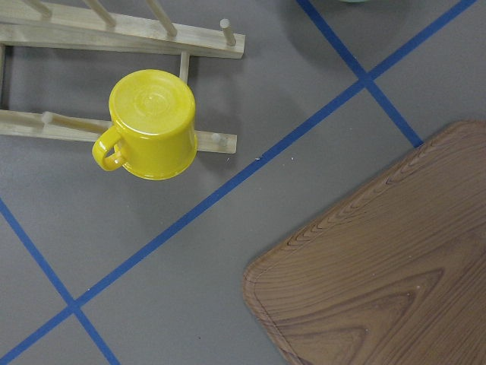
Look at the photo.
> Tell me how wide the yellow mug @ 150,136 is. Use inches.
2.6
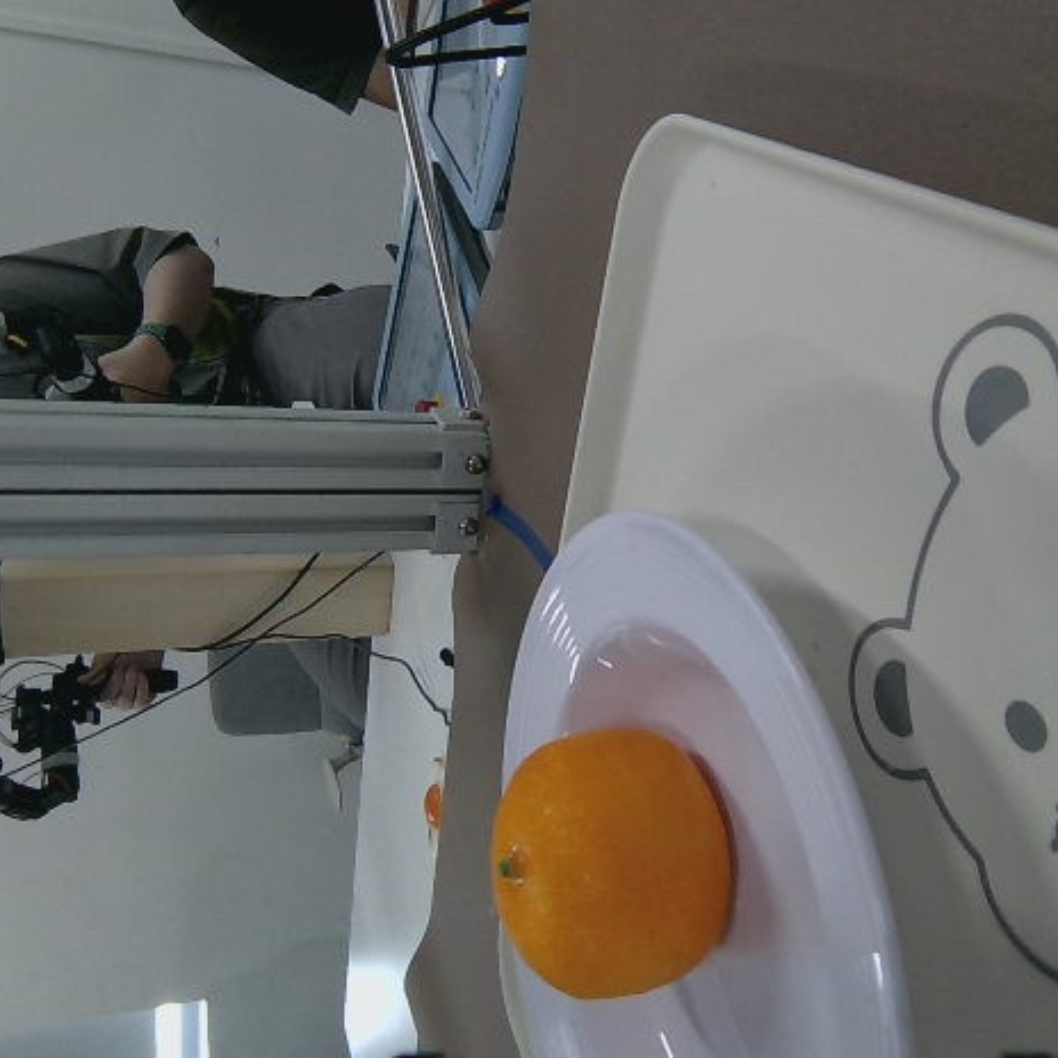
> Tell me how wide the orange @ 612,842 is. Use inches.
2.5
